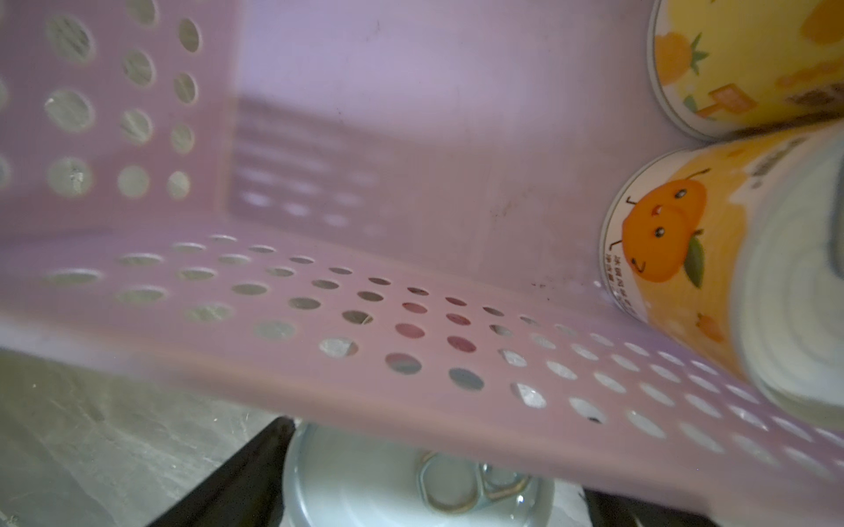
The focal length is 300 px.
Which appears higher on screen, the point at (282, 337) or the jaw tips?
the point at (282, 337)
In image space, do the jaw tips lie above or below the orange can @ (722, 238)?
below
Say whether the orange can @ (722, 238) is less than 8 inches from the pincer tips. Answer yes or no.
yes
